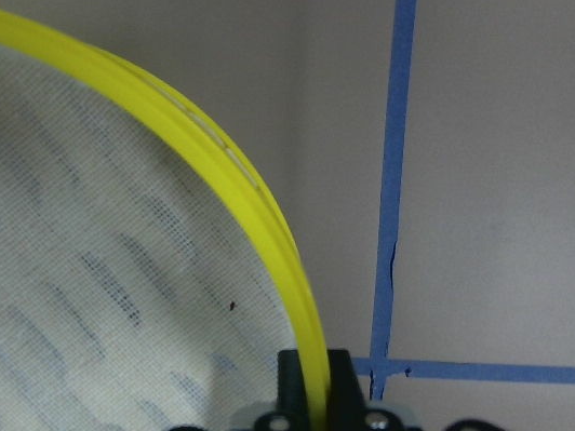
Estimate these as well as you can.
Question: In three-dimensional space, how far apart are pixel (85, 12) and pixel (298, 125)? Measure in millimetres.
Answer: 115

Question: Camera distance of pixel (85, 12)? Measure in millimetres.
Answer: 232

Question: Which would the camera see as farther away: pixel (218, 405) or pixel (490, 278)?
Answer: pixel (490, 278)

